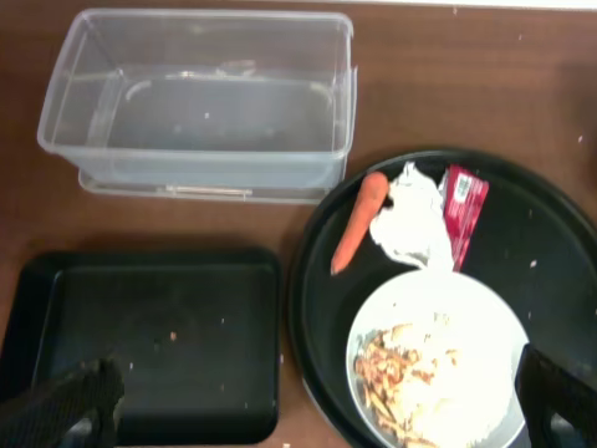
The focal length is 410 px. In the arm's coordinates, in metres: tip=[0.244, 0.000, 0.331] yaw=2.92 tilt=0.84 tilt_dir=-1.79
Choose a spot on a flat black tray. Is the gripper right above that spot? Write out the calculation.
Flat black tray: pixel (149, 342)
Spot straight below the gripper: (322, 382)
Offset right in the image ≈ -0.186 m
Offset up in the image ≈ 0.037 m
Image right, in the arm's axes = (cos(yaw), sin(yaw)) = (cos(2.92), sin(2.92)) = (-0.976, 0.220)
Image up, in the arm's axes = (-sin(yaw), cos(yaw)) = (-0.220, -0.976)
Move = offset right · image right + offset up · image up = -0.186 · (-0.976, 0.220) + 0.037 · (-0.220, -0.976) = (0.173, -0.077) m
Target = tip + move = (0.244, 0.000) + (0.173, -0.077) = (0.417, -0.077) m
Distance to move = √(0.173² + (-0.077)²) = 0.189 m
Lined up (within 0.02 m)? 0.189 ≥ 0.02, so no
